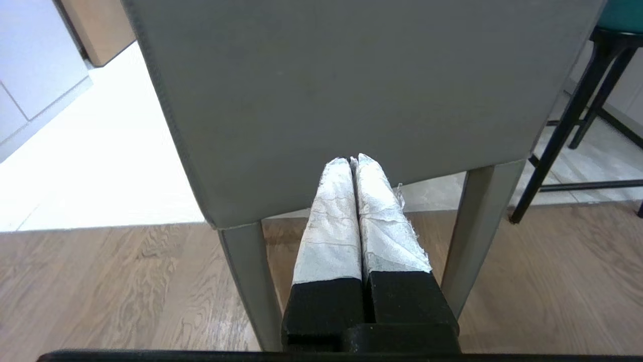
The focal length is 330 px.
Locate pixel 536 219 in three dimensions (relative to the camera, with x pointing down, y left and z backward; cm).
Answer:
(11.0, -68.0, -102.7)

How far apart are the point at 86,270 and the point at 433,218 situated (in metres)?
1.05

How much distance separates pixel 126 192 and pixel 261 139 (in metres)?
1.12

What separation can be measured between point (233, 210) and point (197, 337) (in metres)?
0.62

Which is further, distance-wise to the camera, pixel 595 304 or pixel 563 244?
pixel 563 244

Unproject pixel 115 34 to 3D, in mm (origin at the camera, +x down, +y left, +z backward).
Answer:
(-1046, 1439, -2269)

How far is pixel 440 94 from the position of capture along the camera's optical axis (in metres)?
0.29

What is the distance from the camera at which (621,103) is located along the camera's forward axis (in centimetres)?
130.7

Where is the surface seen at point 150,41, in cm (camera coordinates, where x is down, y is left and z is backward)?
(-9.0, 10.8, -20.5)

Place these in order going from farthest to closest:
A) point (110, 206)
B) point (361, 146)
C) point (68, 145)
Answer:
point (68, 145) > point (110, 206) > point (361, 146)

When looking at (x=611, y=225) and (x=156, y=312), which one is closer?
(x=156, y=312)

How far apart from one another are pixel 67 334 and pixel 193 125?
0.87 meters

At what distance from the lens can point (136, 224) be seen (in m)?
1.06

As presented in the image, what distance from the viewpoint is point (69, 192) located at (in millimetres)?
1195

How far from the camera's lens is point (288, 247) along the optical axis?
0.98 metres

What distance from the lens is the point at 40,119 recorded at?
1547 mm

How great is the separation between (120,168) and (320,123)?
4.221ft

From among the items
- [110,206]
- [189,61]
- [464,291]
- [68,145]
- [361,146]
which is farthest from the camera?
[68,145]

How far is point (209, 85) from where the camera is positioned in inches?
9.11

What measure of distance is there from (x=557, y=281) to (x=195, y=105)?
3.300 ft

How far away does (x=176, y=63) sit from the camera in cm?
21.6

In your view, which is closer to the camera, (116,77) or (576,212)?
(576,212)

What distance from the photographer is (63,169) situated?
130.2 cm
